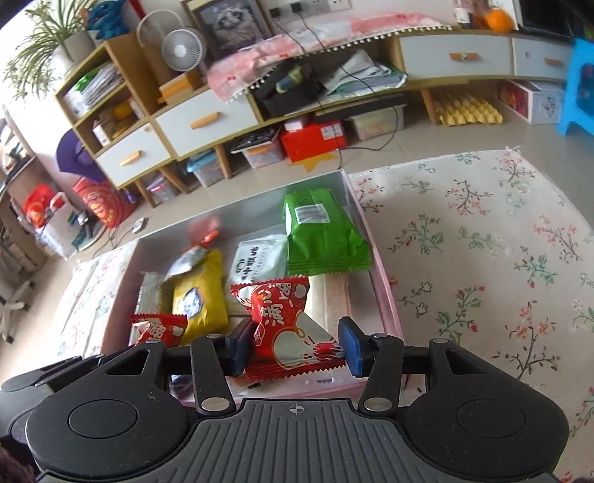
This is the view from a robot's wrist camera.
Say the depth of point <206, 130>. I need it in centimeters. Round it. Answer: About 92 centimeters
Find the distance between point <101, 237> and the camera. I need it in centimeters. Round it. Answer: About 130 centimeters
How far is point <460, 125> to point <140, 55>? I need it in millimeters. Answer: About 1306 millimeters
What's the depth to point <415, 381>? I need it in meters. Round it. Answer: About 0.16 meters
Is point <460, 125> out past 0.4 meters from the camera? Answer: Yep
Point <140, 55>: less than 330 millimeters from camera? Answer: Nope
